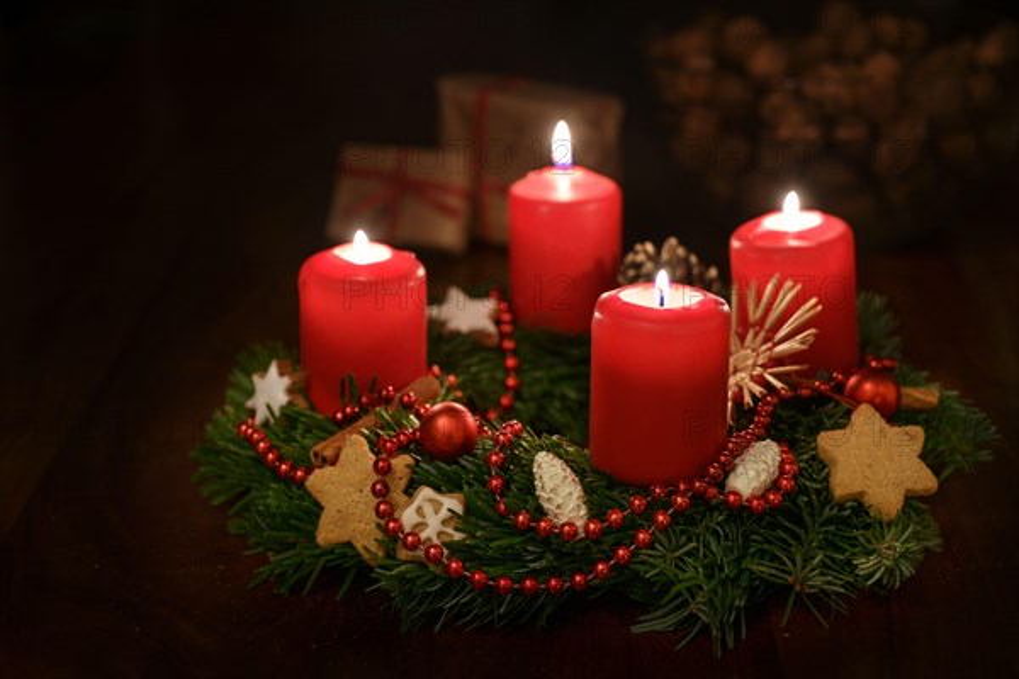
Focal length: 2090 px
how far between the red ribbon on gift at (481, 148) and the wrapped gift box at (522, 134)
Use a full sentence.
The direct distance between the red ribbon on gift at (481, 148) and the wrapped gift box at (522, 134) works out to 1.3 inches.
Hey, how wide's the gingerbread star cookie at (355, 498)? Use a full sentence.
The physical width of the gingerbread star cookie at (355, 498) comes out to 1.8 inches.
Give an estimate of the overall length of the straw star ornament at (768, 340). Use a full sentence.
The actual length of the straw star ornament at (768, 340) is close to 2.8 inches.
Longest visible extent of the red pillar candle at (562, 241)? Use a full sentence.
The physical length of the red pillar candle at (562, 241) comes to roughly 4.2 inches.
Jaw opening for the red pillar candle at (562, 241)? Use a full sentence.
The breadth of the red pillar candle at (562, 241) is about 2.2 inches.
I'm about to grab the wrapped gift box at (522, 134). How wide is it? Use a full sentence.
The wrapped gift box at (522, 134) has a width of 4.5 inches.
